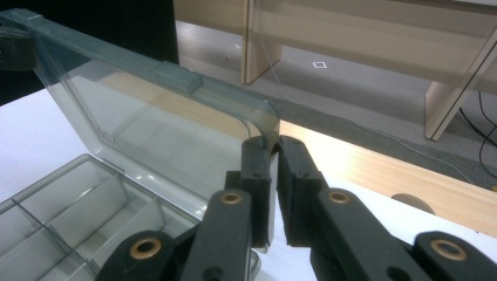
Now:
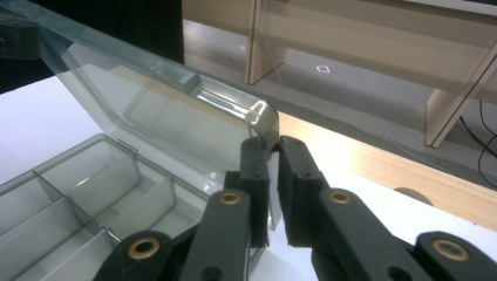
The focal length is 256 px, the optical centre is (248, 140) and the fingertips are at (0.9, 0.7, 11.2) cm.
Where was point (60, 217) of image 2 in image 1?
[40, 248]
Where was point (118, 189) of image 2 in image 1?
[105, 211]
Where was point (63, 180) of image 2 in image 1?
[44, 208]
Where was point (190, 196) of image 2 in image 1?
[179, 217]
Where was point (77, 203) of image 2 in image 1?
[59, 232]
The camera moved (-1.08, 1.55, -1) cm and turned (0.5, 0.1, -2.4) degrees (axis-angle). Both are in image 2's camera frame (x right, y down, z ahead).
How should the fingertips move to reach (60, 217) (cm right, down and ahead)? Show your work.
Same point in image 1: (40, 248)
Lens distortion: small
With the camera's turn undone = (40, 248) rotated by (-0.5, -0.1, 2.4) degrees = (34, 242)
Disparity in x = 34 - 60 = -26 px
Pixels from centre = 34 - 248 = -214 px
Depth = (focal length * move right - pixels from centre * move ahead) / disparity = (256 * (-1.08) - (-214) * (-1)) / (-26) = (-276.48 - 214) / (-26) = -490.48 / (-26) = 18.9 cm
Right of the camera ≈ -14.1 cm
Down from the camera ≈ 5.7 cm
From the fingertips = (right, down, depth) - fingertips = (-14.1, 5.7, 18.9) - (0.9, 0.7, 11.2) = (-15.0, 5.0, 7.7) cm
If I closed now, would that point be between the fingertips? no
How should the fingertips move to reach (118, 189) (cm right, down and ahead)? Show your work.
Same point in image 1: (105, 211)
Lens distortion: small, but the shift is too small to rely on once the turn is undone
Depth by eye ≈ 23.8 cm
Right of the camera = (x - centre x) * depth / focal length = (118 - 248) * 23.8 / 256 = -12.1 cm
Down from the camera = (y - centre y) * depth / focal length = (189 - 140) * 23.8 / 256 = 4.6 cm
From the fingertips = (right, down, depth) - fingertips = (-12.1, 4.6, 23.8) - (0.9, 0.7, 11.2) = (-13.0, 3.9, 12.6) cm
If I closed now, would that point be between the fingertips? no
